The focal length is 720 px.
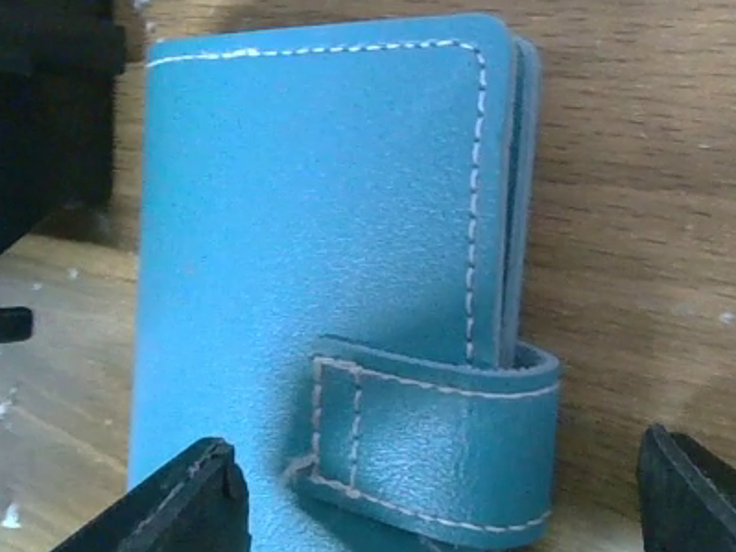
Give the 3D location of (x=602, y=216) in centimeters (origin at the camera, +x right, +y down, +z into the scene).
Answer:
(3.3, -0.8, 9.8)

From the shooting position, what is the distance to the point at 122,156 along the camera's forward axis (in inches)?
6.24

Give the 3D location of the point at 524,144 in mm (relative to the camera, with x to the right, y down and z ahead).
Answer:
(20, -17, 91)

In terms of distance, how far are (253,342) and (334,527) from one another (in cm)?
2.8

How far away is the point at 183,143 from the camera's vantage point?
115 mm

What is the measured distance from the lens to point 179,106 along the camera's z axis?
115 mm

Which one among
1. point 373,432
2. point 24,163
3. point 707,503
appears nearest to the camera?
point 707,503

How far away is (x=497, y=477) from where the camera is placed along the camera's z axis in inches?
3.47

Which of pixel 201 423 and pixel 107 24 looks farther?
pixel 107 24

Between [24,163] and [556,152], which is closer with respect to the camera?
[556,152]

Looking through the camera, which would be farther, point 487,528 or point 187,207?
point 187,207

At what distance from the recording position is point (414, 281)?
3.61 inches

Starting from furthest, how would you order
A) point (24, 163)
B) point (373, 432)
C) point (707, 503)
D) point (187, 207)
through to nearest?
point (24, 163) → point (187, 207) → point (373, 432) → point (707, 503)

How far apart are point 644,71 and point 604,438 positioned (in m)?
0.051

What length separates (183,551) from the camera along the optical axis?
0.272 ft

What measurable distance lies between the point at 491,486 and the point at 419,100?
49 mm

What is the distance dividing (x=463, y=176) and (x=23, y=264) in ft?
0.445

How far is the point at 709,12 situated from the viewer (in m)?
0.088

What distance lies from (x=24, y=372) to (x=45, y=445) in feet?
0.061

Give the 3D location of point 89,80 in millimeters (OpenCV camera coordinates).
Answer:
(-57, -40, 151)

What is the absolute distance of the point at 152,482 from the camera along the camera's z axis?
0.082 m

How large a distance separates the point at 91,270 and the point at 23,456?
0.055 meters

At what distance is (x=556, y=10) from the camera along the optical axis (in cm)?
10.0
